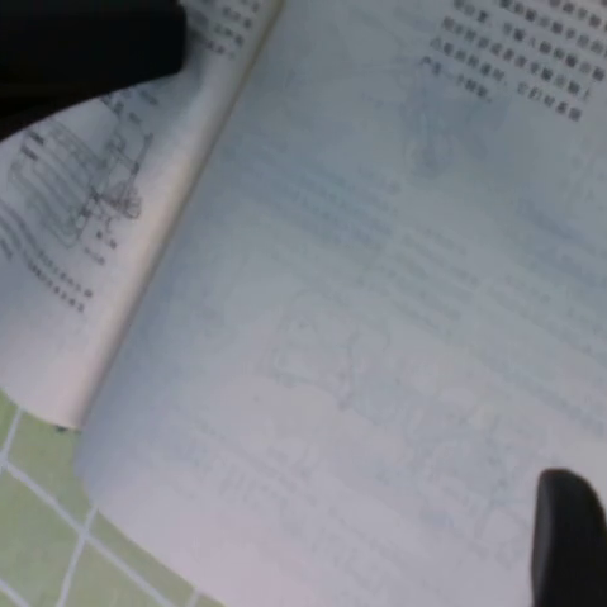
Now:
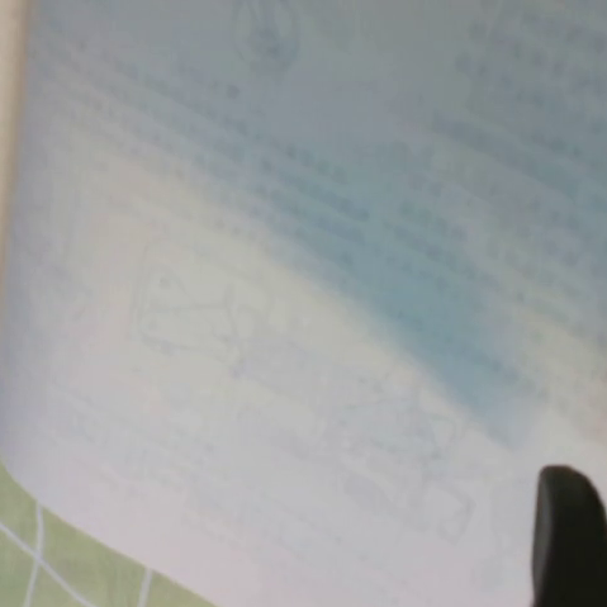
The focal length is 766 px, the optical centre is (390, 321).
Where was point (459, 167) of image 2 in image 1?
[552, 252]
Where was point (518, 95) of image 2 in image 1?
[600, 206]
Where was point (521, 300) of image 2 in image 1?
[589, 351]
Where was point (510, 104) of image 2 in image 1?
[593, 212]
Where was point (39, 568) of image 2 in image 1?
out of view
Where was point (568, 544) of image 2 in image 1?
on the gripper
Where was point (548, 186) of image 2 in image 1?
out of view
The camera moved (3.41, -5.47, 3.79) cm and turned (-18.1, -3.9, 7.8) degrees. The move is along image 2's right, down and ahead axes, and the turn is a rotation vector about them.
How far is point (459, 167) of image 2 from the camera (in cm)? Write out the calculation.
Same point in image 1: (552, 252)
Lens distortion: small
Without the rotation = (552, 252) rotated by (18.1, 3.9, -7.8) degrees = (595, -40)
Parallax in y = -40 - 167 = -207 px
Pixels from centre = -40 - 321 = -361 px
Depth = (focal length × move down - pixels from centre × move ahead) / parallax = (766 × (-5.47) - (-361) × 3.79) / (-207) = (-4190.02 - (-1368.19)) / (-207) = -2821.83 / (-207) = 13.6 cm
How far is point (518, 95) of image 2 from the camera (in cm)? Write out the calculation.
Same point in image 1: (600, 206)
Lens distortion: small
Without the rotation = (600, 206) rotated by (18.1, 3.9, -7.8) degrees = (647, -105)
Parallax in y = -105 - 95 = -200 px
Pixels from centre = -105 - 321 = -426 px
Depth = (focal length × move down - pixels from centre × move ahead) / parallax = (766 × (-5.47) - (-426) × 3.79) / (-200) = (-4190.02 - (-1614.54)) / (-200) = -2575.48 / (-200) = 12.9 cm
